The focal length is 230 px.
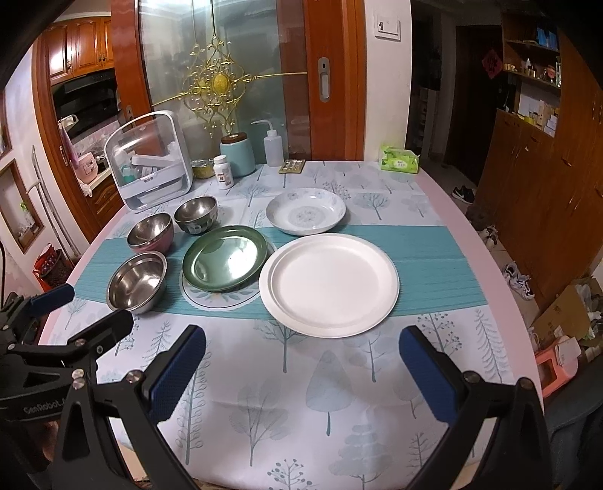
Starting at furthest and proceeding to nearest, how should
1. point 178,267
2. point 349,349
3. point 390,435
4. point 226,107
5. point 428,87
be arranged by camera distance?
1. point 428,87
2. point 226,107
3. point 178,267
4. point 349,349
5. point 390,435

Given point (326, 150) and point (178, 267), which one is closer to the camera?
point (178, 267)

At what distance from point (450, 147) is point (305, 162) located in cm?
293.8

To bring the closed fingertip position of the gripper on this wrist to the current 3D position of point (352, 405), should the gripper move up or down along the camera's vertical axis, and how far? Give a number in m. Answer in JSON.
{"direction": "down", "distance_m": 0.148}

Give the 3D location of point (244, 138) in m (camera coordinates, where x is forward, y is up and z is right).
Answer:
(0.643, 0.383, -0.185)

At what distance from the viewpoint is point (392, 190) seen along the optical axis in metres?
0.604

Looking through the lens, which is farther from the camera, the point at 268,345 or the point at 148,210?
the point at 148,210

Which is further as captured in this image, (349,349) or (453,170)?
(453,170)

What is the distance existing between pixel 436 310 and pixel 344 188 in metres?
0.417

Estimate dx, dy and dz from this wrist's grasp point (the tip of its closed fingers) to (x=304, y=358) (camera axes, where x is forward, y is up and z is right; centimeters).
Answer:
(16.9, -10.0, 0.2)

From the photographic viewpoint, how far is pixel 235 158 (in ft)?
2.145

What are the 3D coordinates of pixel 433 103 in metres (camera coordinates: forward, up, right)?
(2.137, 2.057, 1.723)

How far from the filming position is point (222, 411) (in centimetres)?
24.4

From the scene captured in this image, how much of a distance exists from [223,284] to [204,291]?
0.126 ft

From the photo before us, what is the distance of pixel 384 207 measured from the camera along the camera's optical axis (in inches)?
21.33

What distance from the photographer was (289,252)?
0.427 metres

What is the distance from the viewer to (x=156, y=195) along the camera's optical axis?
2.021 feet

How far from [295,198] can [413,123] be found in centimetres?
288.9

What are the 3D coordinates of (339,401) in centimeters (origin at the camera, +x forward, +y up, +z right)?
(25.1, -18.0, 4.8)

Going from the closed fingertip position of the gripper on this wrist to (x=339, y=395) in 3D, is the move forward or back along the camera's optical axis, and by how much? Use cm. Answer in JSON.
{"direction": "forward", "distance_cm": 12.7}

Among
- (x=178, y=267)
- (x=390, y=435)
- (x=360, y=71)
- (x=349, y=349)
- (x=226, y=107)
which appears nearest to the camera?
(x=390, y=435)

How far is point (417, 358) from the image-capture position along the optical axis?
0.290 feet

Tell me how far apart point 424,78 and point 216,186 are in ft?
10.004

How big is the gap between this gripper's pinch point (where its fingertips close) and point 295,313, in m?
0.217

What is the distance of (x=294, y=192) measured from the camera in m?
0.562

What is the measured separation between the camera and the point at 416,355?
9.0 cm

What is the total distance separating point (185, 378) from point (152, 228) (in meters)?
0.505
